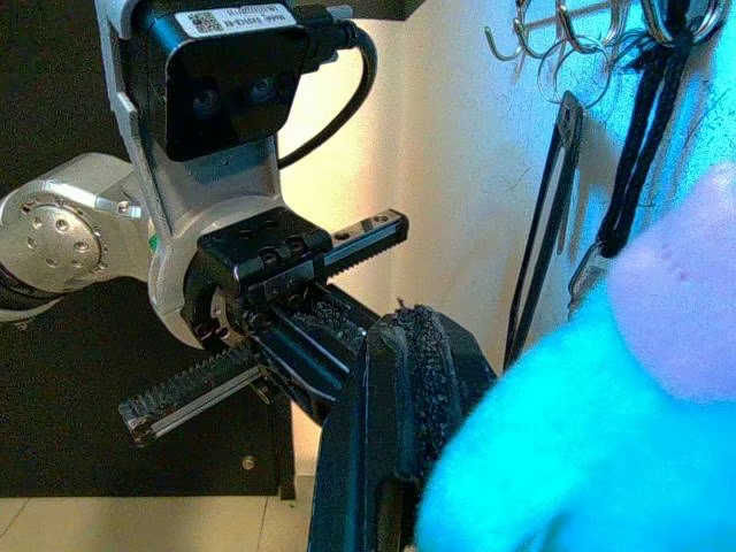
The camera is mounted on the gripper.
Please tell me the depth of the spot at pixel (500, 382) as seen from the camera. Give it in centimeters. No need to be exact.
6 cm from the camera.

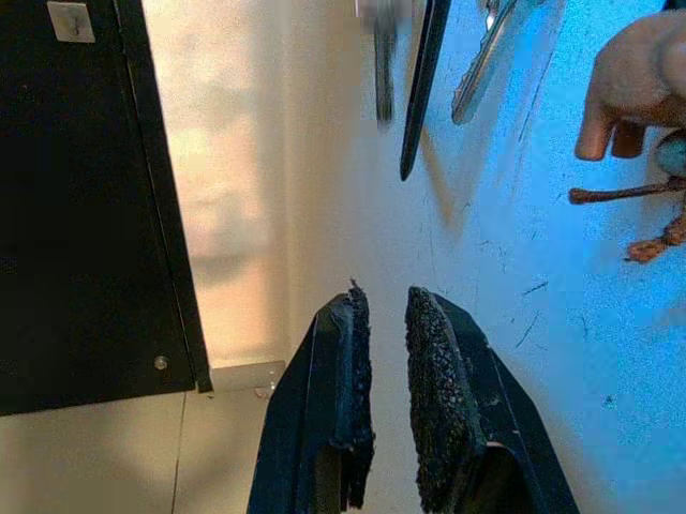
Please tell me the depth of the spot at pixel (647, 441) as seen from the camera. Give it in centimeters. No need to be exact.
10 cm from the camera.

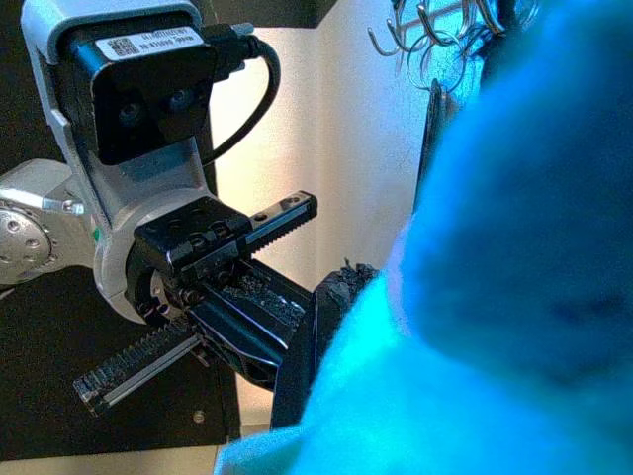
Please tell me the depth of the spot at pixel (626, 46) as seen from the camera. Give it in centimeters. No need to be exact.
4 cm from the camera.

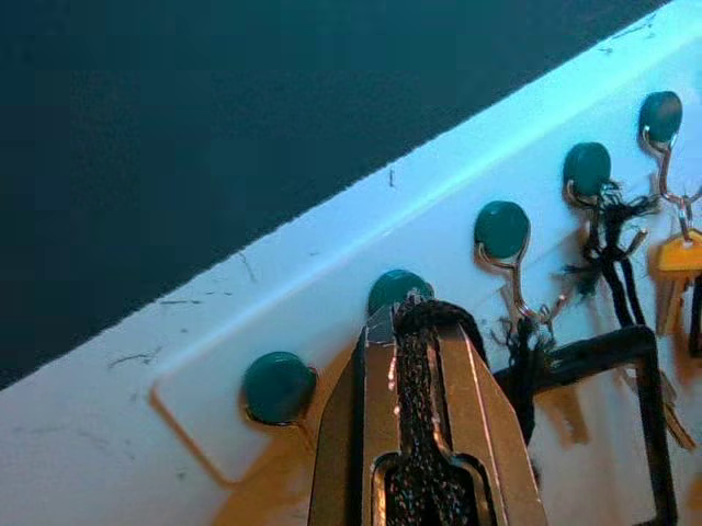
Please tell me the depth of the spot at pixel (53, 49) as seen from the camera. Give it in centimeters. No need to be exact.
10 cm from the camera.

